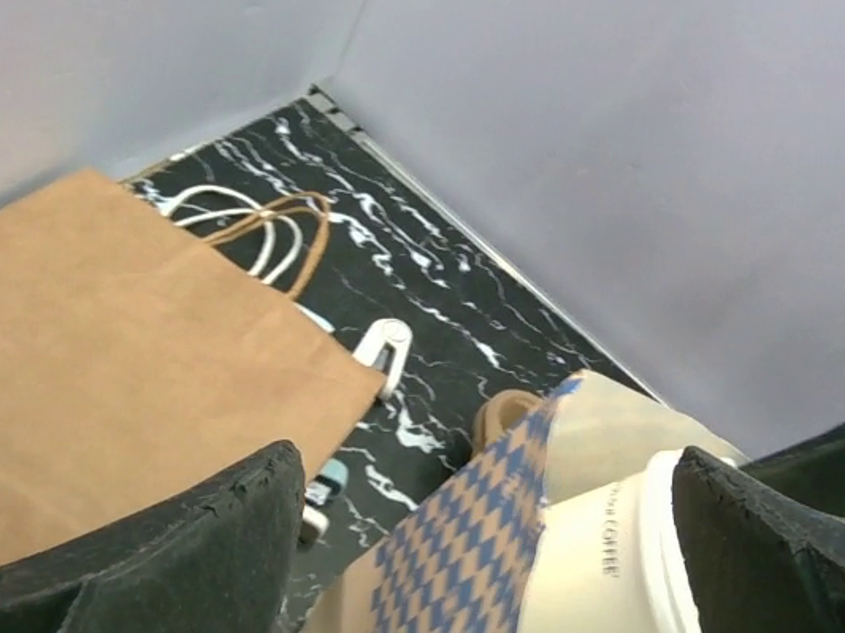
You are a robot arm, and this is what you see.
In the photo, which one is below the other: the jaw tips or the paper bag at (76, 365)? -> the jaw tips
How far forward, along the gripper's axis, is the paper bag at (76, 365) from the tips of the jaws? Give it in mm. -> about 170 mm
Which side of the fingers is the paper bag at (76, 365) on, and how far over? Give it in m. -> left by 0.238 m
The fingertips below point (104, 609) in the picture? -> no
